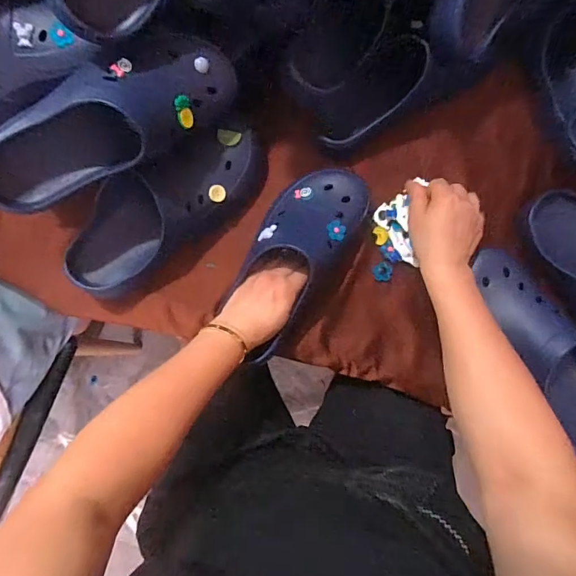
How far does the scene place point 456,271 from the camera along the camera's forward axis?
1.429 ft

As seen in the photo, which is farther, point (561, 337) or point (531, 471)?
point (561, 337)

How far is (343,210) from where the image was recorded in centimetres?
50.4

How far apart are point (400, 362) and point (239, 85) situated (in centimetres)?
39.5

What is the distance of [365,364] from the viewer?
540mm

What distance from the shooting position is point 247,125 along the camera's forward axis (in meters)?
0.522

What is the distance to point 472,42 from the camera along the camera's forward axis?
0.488 m

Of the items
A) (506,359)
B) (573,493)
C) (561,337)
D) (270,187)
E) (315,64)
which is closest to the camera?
(573,493)

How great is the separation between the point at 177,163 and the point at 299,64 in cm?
19.5

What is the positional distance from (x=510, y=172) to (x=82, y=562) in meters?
0.628

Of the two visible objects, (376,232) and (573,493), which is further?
(376,232)

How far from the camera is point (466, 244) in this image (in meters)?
0.452

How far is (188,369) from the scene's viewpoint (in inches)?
16.35

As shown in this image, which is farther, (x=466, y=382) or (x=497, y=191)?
(x=497, y=191)

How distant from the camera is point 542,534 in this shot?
0.299m

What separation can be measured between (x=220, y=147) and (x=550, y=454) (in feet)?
1.497

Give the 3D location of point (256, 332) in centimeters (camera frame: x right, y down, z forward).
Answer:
(-3.5, 5.0, 47.9)

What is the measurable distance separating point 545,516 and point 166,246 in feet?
1.466

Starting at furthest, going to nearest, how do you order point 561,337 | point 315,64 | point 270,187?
1. point 270,187
2. point 315,64
3. point 561,337

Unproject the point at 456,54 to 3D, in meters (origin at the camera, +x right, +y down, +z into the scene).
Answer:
(0.202, -0.280, 0.488)

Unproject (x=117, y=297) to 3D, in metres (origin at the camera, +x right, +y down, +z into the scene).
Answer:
(-0.213, 0.011, 0.532)

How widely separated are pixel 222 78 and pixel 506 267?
40.3cm

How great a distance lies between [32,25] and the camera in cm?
47.2
